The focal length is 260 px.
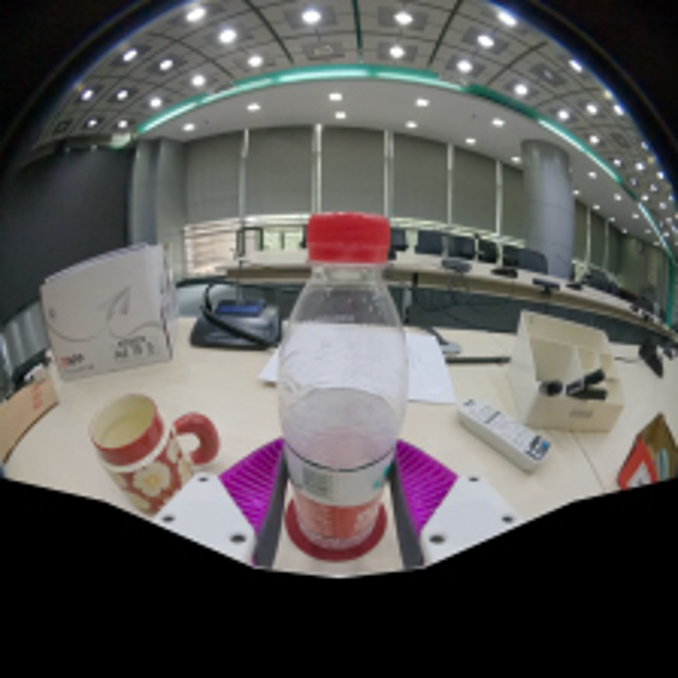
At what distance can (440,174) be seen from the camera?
14.172 feet

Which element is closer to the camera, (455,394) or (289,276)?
(455,394)

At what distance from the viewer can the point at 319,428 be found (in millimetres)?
102

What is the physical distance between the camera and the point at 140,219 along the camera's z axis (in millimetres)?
3101

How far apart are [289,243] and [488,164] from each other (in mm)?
4761

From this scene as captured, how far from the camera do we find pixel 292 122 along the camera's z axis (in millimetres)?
3501

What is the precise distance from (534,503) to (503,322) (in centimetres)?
219.7

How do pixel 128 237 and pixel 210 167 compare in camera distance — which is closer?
pixel 128 237

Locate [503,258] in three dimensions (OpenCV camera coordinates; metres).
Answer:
(3.558, -1.717, 4.773)

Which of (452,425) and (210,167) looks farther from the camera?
(210,167)

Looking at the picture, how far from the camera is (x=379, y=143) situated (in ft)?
13.216

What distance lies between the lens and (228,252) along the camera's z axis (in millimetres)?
4590

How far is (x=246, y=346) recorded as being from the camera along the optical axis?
1.584 ft

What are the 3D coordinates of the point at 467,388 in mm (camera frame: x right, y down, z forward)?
(202, 82, 381)

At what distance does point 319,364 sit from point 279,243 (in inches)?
195.70

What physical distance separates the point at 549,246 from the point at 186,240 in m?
6.424

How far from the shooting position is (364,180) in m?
4.331

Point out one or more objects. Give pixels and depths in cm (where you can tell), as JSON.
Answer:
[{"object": "clear plastic water bottle", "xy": [343, 379]}, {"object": "white table", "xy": [228, 410], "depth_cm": 32.4}, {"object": "white box", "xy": [107, 307]}, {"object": "white open container", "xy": [564, 364], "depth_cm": 31.0}, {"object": "white mug", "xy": [140, 446], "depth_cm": 14.6}, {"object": "dark desk phone", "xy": [237, 313], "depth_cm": 53.6}]
